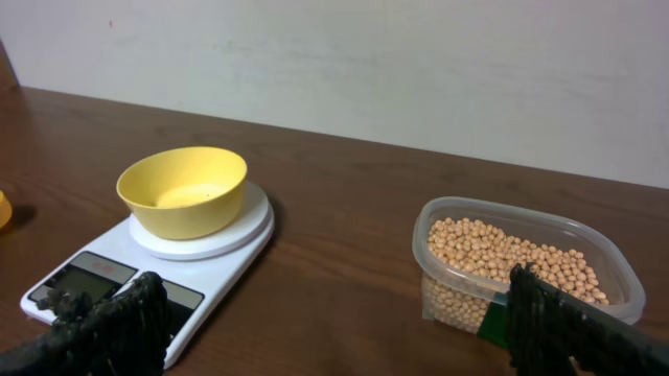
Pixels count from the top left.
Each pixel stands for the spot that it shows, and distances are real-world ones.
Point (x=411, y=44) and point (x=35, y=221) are 55.5 cm apart.
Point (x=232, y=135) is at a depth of 63.3 cm.
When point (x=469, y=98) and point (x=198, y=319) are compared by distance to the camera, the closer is point (x=198, y=319).
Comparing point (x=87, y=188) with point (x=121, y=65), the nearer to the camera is point (x=87, y=188).
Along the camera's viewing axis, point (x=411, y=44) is 52.0 cm out.
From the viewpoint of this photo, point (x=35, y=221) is 39.8 cm away.
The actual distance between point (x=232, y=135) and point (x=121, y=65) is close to 32.1 cm.
